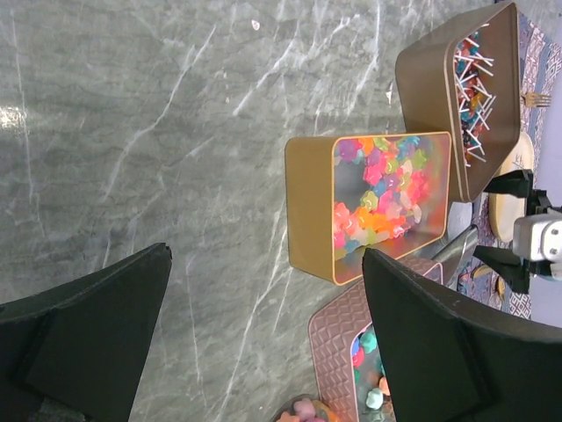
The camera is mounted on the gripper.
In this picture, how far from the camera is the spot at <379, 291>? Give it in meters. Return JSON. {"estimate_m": 0.13}
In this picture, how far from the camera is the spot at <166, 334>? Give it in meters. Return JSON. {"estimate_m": 0.23}
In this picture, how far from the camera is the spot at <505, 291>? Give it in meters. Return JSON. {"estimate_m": 0.73}
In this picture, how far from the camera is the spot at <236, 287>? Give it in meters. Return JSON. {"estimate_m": 0.27}
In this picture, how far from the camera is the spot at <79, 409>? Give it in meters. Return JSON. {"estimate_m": 0.09}
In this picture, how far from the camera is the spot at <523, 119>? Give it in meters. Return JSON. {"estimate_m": 0.66}
